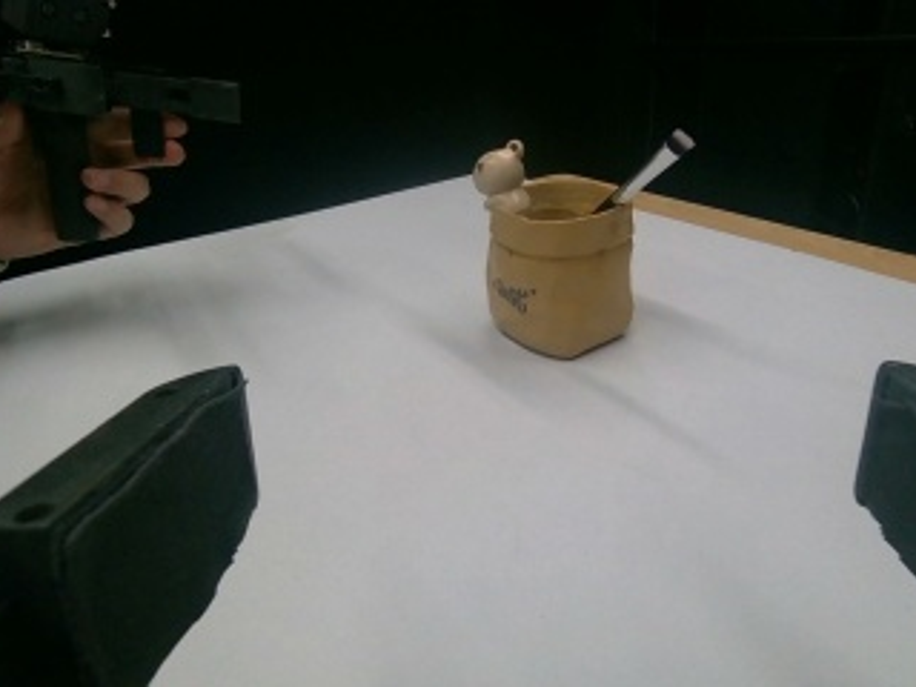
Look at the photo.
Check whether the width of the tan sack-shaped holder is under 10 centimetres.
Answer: yes
